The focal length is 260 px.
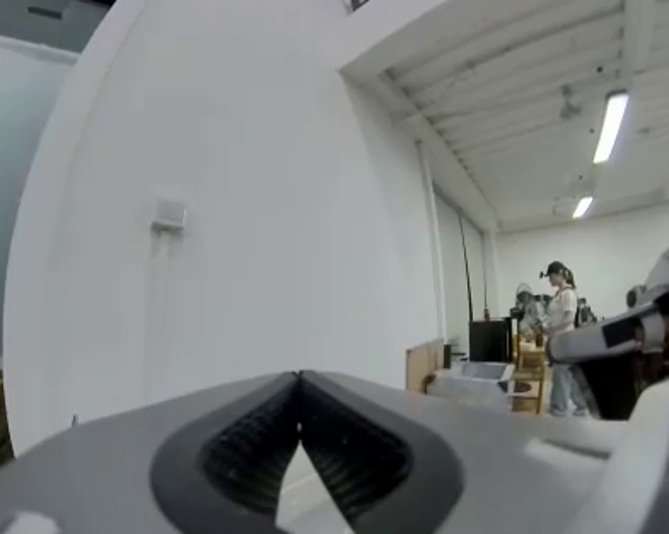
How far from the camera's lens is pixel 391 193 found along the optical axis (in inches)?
62.29

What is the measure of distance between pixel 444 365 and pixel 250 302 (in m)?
1.61

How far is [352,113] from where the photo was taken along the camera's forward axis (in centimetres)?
136.5

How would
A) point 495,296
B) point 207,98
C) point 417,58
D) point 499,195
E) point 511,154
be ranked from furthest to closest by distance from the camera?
point 495,296, point 499,195, point 511,154, point 417,58, point 207,98

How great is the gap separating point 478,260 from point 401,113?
9.870ft

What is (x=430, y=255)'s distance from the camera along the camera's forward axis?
1.97 m

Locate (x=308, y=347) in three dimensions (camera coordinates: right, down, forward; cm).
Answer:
(-9.3, 30.0, 94.1)

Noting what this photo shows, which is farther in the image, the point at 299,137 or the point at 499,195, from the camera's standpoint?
the point at 499,195

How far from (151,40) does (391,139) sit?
1.55 metres

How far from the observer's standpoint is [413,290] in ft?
5.49

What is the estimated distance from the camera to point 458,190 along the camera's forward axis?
117.68 inches

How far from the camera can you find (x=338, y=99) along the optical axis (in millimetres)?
1281

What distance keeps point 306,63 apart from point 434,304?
1787 millimetres

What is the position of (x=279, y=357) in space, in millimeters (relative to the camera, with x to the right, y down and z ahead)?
(-181, 310, 839)

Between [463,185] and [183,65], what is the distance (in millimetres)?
3180

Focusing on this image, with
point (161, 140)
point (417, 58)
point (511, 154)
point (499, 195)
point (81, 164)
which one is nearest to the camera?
point (81, 164)

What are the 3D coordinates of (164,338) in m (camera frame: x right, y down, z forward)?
(-0.429, 0.193, 0.565)

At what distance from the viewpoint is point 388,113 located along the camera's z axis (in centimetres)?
175.0

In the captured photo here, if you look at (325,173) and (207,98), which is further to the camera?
(325,173)

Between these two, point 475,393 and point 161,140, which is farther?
point 475,393

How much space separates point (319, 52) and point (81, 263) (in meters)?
1.57

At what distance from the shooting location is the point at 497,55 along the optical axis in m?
1.27

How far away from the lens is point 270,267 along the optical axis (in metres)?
0.84
